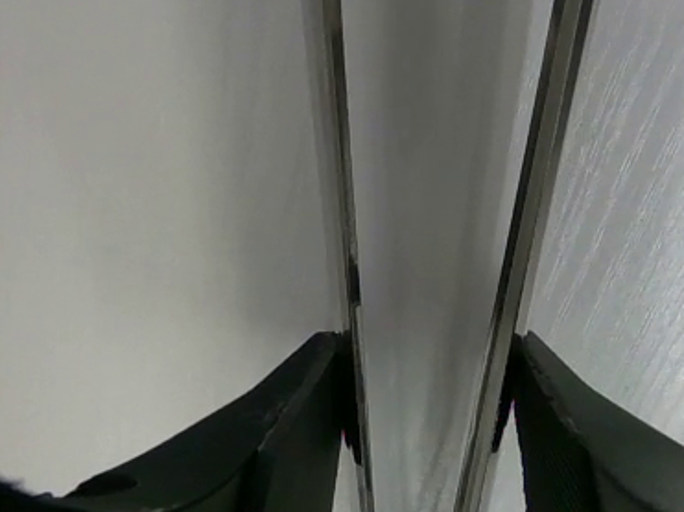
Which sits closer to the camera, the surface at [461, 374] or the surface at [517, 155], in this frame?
The surface at [517, 155].
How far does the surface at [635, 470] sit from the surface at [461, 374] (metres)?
0.080 m.
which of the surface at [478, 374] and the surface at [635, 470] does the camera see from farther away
The surface at [478, 374].
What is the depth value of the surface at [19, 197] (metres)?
0.156 m.
